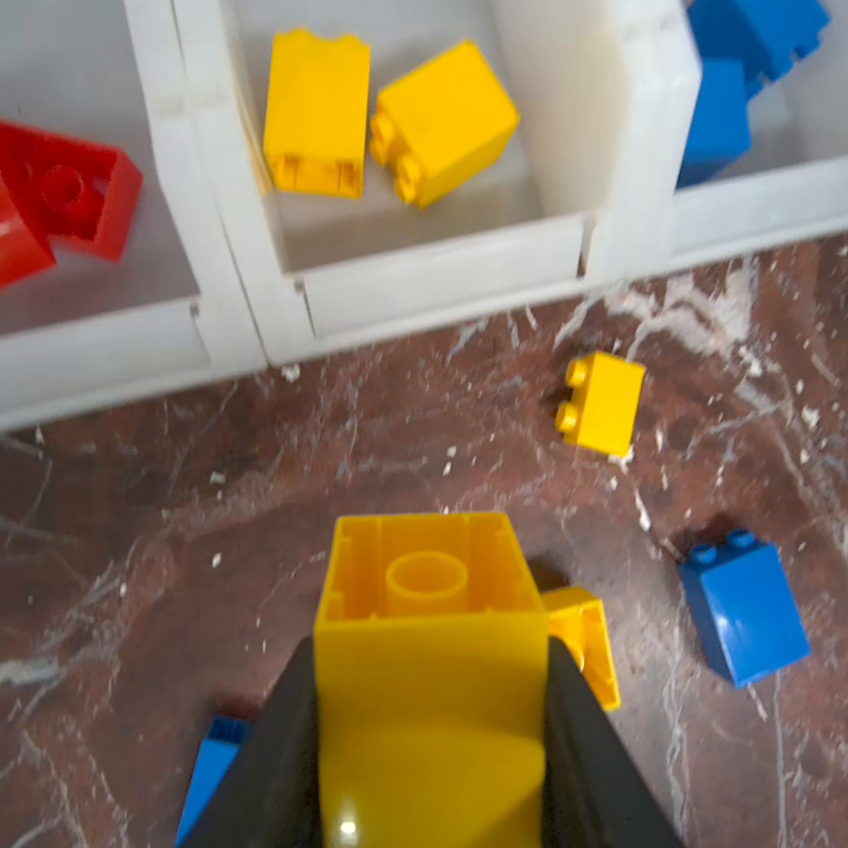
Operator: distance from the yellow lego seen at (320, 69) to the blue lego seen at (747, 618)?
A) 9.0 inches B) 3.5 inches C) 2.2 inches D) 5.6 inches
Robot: A) 9.0 inches
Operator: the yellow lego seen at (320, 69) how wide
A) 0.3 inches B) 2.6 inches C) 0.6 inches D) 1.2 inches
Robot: D) 1.2 inches
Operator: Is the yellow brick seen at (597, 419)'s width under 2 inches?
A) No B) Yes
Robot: B) Yes
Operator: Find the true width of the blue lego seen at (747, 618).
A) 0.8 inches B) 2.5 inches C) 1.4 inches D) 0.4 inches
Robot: C) 1.4 inches
